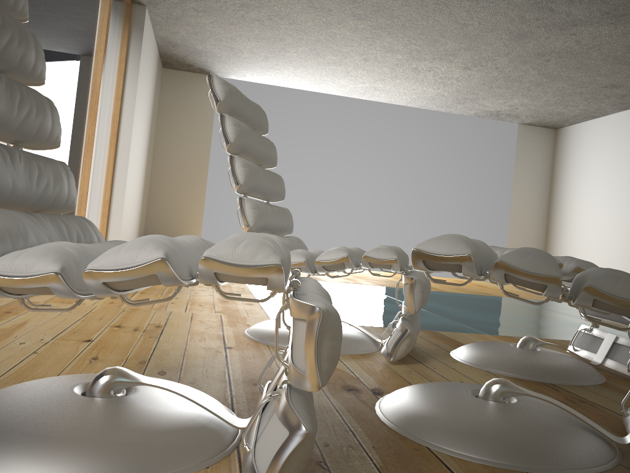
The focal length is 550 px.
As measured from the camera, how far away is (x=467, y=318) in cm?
336

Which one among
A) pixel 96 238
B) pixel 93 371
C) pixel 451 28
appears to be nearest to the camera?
pixel 96 238

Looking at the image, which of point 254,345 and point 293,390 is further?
point 254,345

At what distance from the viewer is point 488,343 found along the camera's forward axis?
2.11 meters

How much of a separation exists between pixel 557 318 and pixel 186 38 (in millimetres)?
4701

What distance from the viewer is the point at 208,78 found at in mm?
2035

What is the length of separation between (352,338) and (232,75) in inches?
235

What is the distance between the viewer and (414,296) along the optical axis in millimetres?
1816

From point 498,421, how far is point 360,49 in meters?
5.21

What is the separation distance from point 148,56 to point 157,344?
4718 mm

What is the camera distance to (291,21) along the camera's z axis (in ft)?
17.3

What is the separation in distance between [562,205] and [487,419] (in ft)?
25.5

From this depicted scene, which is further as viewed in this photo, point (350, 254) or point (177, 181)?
point (177, 181)

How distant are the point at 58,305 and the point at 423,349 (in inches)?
60.3

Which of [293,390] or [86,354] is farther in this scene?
[86,354]

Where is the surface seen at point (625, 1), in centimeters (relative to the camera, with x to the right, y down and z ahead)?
(239, -168, 421)

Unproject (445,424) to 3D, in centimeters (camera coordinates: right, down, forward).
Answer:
(27, 43, 115)

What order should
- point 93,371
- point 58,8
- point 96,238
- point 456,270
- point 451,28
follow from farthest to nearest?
1. point 451,28
2. point 58,8
3. point 93,371
4. point 96,238
5. point 456,270

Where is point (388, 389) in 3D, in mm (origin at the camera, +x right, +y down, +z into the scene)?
(204, 470, 1516)

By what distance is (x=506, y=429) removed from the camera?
1.12 meters

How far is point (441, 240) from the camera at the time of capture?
113cm

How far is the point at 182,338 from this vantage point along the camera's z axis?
1.91 meters

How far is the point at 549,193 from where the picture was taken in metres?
8.46
